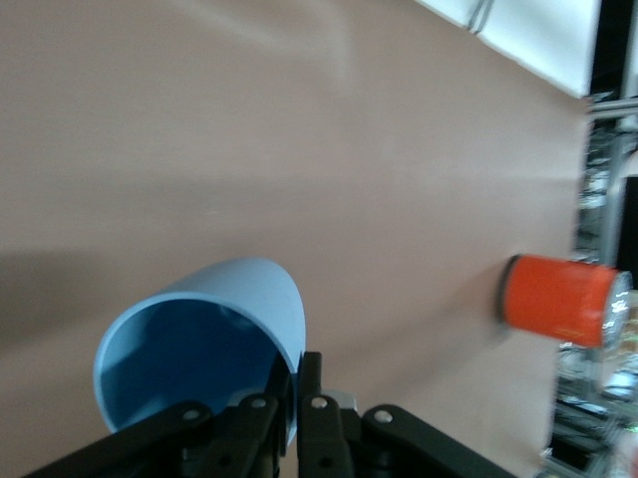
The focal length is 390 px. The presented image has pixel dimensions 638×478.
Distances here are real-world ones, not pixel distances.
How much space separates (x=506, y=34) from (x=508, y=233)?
1.358ft

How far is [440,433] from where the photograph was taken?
0.104 meters

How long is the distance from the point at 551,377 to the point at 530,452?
0.242 m

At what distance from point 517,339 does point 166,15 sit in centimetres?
103.4

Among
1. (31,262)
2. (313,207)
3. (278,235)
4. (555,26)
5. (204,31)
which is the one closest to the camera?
(31,262)

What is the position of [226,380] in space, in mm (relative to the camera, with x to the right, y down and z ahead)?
(-49, 71, 200)

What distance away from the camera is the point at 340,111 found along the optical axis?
0.482 metres

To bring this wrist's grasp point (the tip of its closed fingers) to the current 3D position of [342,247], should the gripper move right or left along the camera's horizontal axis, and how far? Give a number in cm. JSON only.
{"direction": "right", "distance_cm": 3.7}

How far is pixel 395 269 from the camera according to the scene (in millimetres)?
599

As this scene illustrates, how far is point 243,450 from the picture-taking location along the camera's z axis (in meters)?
0.092

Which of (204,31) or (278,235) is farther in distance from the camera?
(278,235)

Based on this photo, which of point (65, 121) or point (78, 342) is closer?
point (65, 121)

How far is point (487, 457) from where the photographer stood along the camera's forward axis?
3.146 ft

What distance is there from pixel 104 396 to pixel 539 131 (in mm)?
1052

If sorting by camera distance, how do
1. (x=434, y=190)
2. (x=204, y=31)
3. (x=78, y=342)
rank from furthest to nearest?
1. (x=434, y=190)
2. (x=204, y=31)
3. (x=78, y=342)

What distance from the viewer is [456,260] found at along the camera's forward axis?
2.382ft

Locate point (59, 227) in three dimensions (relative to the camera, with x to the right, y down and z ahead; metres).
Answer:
(-0.204, -0.012, 0.297)

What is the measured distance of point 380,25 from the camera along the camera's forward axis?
51.2 cm

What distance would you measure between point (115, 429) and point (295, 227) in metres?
0.331

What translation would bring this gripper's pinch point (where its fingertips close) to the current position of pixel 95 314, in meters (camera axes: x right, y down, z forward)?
(-0.180, -0.003, 0.157)

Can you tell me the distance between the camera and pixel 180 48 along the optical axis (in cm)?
34.2

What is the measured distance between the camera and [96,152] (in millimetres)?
307

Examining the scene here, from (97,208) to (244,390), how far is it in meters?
0.211

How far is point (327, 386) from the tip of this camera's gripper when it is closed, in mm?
387

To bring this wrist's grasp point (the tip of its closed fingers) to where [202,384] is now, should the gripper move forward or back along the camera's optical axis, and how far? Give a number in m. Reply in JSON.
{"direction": "forward", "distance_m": 0.023}

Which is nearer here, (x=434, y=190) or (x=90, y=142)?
(x=90, y=142)

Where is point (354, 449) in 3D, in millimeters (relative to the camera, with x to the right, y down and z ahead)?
(9, 58, 108)
